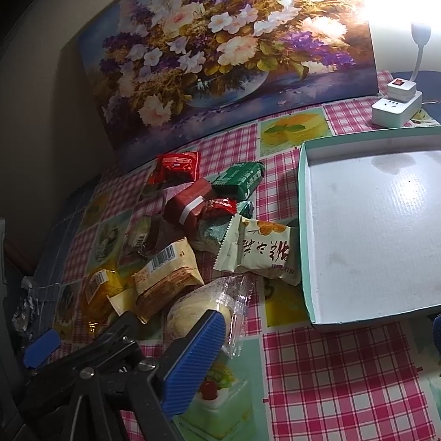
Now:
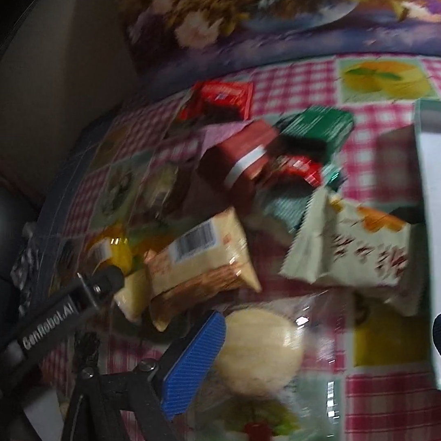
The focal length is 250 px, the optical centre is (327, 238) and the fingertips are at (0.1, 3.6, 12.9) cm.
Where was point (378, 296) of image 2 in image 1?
[276, 276]
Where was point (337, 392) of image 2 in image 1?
[257, 348]
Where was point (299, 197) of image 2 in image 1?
[224, 223]
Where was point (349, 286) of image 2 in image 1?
[255, 271]
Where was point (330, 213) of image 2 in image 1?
[241, 229]
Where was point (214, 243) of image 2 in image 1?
[174, 256]
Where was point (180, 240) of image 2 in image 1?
[154, 259]
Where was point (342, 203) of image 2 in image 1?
[248, 221]
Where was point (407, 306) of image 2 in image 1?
[295, 279]
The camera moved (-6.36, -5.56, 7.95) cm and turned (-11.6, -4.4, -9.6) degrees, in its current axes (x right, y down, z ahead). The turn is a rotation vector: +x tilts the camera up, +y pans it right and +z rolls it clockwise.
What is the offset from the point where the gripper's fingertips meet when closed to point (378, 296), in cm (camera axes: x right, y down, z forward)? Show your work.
In image 1: (276, 276)
Lens distortion: small
With the camera's turn undone = (276, 276) rotated by (11.6, 4.4, 9.6) degrees = (295, 218)
Parallax in x = 295 - 378 = -83 px
Pixels from centre = 295 - 327 = -32 px
Depth = (focal length × move right - pixels from centre × move ahead) / parallax = (250 × (-6.36) - (-32) × 7.95) / (-83) = (-1590 - (-254.4)) / (-83) = -1335.6 / (-83) = 16.1 cm
Right of the camera ≈ 3.4 cm
Down from the camera ≈ 3.9 cm
From the fingertips = (right, down, depth) - fingertips = (3.4, 3.9, 16.1) - (0.1, 3.6, 12.9) = (3.3, 0.3, 3.2) cm
Would the fingertips close on that exact spot? no
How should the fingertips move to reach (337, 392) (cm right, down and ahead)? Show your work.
In image 1: (257, 348)
Lens distortion: too large to triangulate
Depth ≈ 14.0 cm
Right of the camera ≈ 0.7 cm
Down from the camera ≈ 10.0 cm
From the fingertips = (right, down, depth) - fingertips = (0.7, 10.0, 14.0) - (0.1, 3.6, 12.9) = (0.6, 6.4, 1.1) cm
Would the fingertips close on that exact spot? no
